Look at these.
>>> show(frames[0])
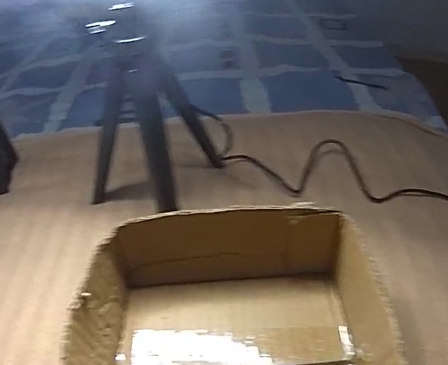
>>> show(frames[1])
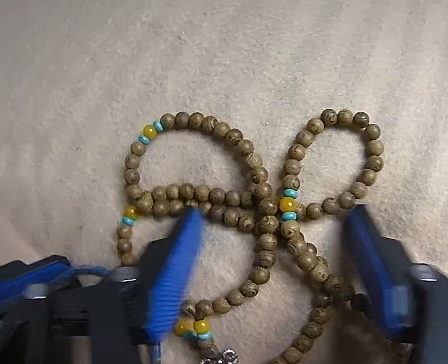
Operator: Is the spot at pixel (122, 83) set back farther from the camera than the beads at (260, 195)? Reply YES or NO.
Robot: YES
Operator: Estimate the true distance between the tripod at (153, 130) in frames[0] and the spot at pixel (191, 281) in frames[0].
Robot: roughly 115 mm
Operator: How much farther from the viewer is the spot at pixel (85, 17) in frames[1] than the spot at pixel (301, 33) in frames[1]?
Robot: roughly 37 mm
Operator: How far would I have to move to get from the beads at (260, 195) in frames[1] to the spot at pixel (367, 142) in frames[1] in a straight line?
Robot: roughly 47 mm
